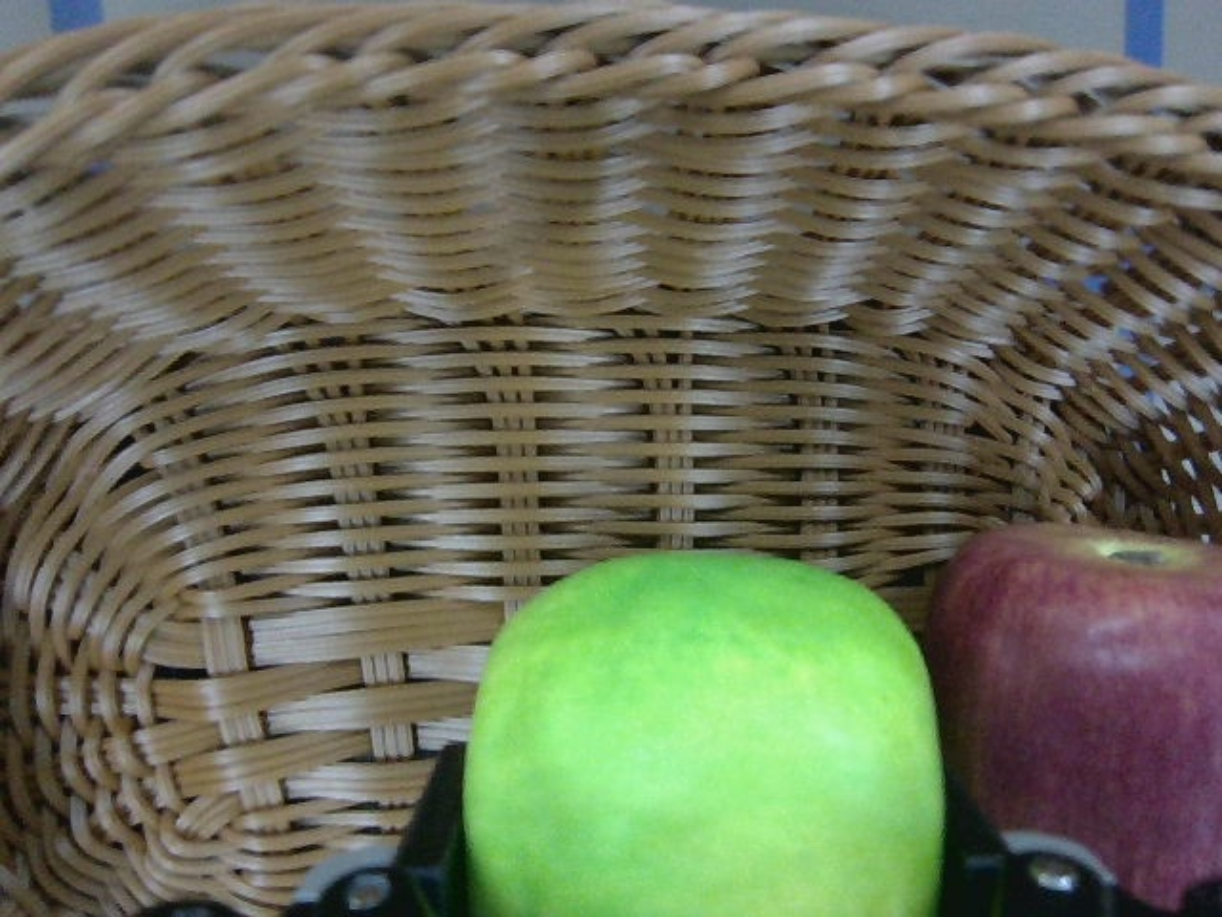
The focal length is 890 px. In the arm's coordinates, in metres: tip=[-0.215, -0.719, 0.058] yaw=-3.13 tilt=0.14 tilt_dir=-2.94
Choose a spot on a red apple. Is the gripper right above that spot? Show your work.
Red apple: at (1075, 635)
Spot straight below the gripper: (680, 778)
Error right in the image ~ 0.066 m
Error up in the image ~ 0.025 m
Image right, in the arm's axes = (cos(yaw), sin(yaw)) = (cos(-3.13), sin(-3.13)) = (-1.000, -0.012)
Image up, in the arm's axes = (-sin(yaw), cos(yaw)) = (0.012, -1.000)
Move = error right * image right + error up * image up = 0.066 * (-1.000, -0.012) + 0.025 * (0.012, -1.000) = (-0.066, -0.026) m
Target = tip + move = (-0.215, -0.719) + (-0.066, -0.026) = (-0.281, -0.745) m
Length of the move = sqrt((-0.066)**2 + (-0.026)**2) = 0.071 m
Lined up (within 0.02 m)? 0.071 >= 0.02, so no
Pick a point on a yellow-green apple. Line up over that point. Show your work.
Yellow-green apple: at (707, 725)
Spot straight below the gripper: (680, 778)
Error right in the image ~ -0.002 m
Error up in the image ~ 0.021 m
Image right, in the arm's axes = (cos(yaw), sin(yaw)) = (cos(-3.13), sin(-3.13)) = (-1.000, -0.012)
Image up, in the arm's axes = (-sin(yaw), cos(yaw)) = (0.012, -1.000)
Move = error right * image right + error up * image up = -0.002 * (-1.000, -0.012) + 0.021 * (0.012, -1.000) = (0.002, -0.021) m
Target = tip + move = (-0.215, -0.719) + (0.002, -0.021) = (-0.213, -0.740) m
Length of the move = sqrt(0.002**2 + (-0.021)**2) = 0.021 m
Lined up already (within 0.02 m)? 0.021 >= 0.02, so no
